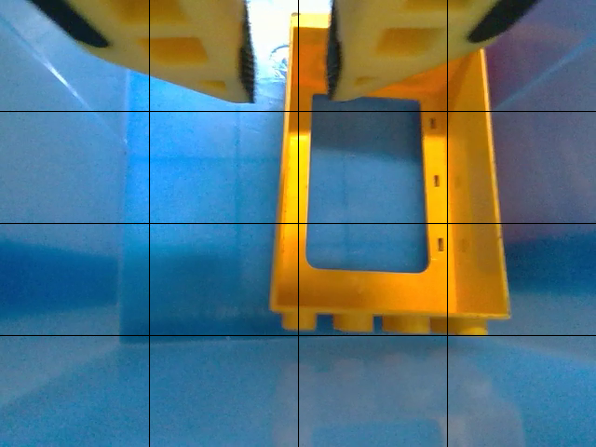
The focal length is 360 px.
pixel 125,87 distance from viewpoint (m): 0.139
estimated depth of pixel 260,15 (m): 0.151
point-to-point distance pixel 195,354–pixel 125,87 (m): 0.103
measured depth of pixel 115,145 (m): 0.129
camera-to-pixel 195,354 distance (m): 0.111
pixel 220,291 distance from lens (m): 0.130
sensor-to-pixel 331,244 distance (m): 0.136
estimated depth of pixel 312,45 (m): 0.122
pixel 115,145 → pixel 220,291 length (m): 0.064
